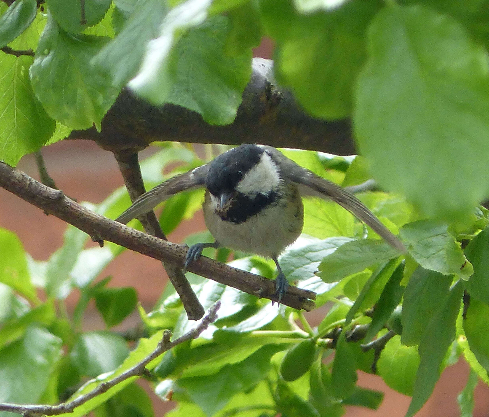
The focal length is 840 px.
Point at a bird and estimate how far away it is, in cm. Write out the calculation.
Pixel: (256, 202)
Endpoints: (135, 200), (397, 237)
Apparent span = sqrt((397 - 135)**2 + (237 - 200)**2) = 265 px
Physical span ~ 11.0 cm
Depth = focal length * physical span / apparent span = 840 * 11.0 / 265 = 34.9 cm
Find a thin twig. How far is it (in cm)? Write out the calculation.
Pixel: (156, 231)
Endpoints: (121, 151), (197, 319)
Apparent span = sqrt((197 - 121)**2 + (319 - 151)**2) = 184 px
Physical span ~ 6.1 cm
Depth = focal length * physical span / apparent span = 840 * 6.1 / 184 = 27.8 cm
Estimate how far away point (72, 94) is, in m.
0.19
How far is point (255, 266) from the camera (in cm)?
29.3
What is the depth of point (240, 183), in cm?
34.2
